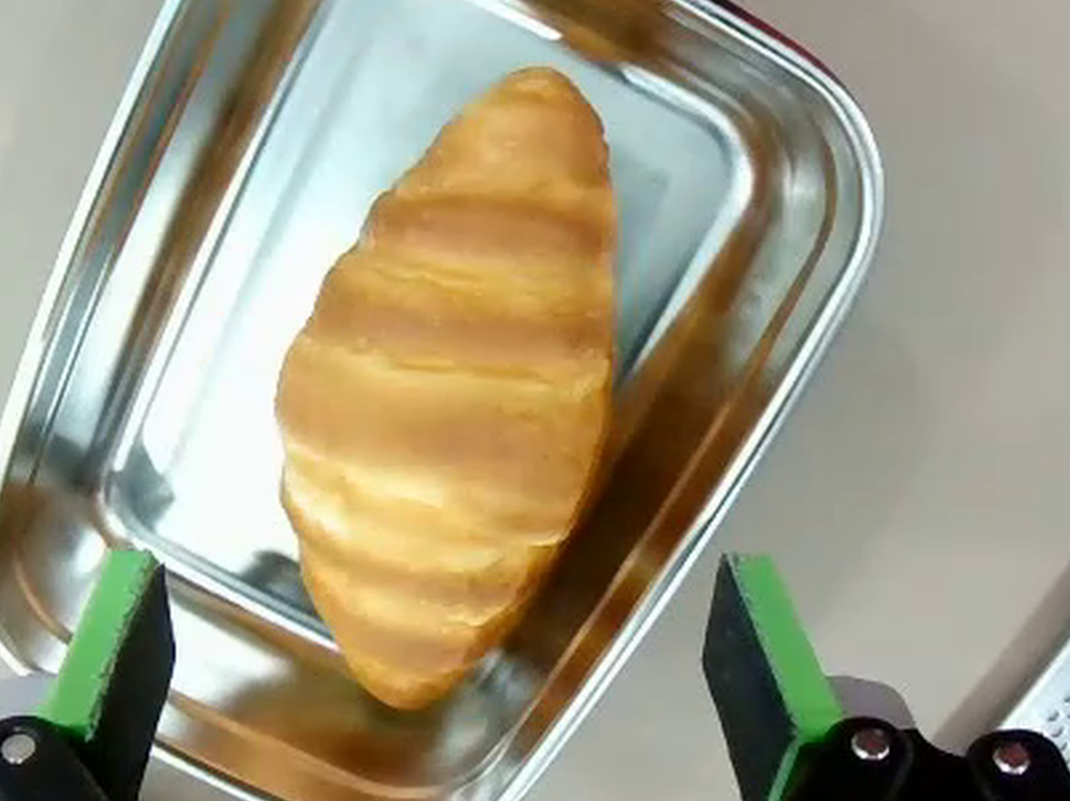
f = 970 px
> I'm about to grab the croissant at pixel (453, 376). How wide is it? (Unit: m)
0.066 m
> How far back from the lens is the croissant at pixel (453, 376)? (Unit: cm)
17.7 cm
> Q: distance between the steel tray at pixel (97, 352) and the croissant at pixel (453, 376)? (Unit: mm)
77 mm
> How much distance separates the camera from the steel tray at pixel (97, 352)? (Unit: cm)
19.5 cm
